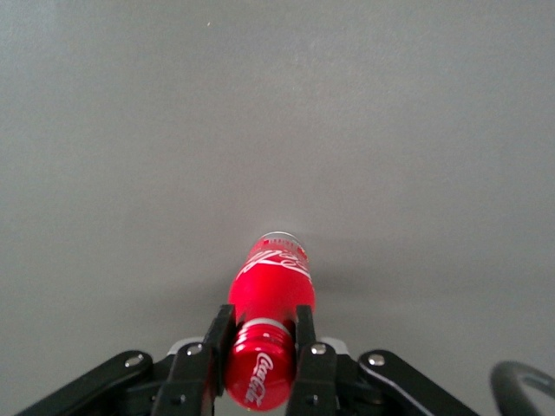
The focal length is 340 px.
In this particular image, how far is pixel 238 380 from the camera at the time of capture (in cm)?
11.6

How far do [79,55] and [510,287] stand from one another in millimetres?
430

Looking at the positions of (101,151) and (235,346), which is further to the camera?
(101,151)

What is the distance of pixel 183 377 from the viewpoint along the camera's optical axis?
95 millimetres

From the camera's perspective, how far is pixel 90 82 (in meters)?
0.29

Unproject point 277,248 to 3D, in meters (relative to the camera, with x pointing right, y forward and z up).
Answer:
(-0.002, 0.222, -0.026)

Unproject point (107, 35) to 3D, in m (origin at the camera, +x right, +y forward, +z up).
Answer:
(-0.150, 0.285, 0.149)

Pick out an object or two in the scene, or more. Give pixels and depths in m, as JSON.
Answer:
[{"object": "bottle", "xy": [267, 320], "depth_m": 0.132}]

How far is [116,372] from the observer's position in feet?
0.33

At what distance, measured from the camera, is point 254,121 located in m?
0.29

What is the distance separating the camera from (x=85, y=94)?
29.0 cm

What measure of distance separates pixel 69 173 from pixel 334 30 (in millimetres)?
263

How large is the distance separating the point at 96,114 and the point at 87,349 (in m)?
0.22

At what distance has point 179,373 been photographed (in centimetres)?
9.8

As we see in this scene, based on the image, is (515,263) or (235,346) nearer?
(235,346)

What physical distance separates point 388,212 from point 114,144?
249mm

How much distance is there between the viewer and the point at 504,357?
0.980ft
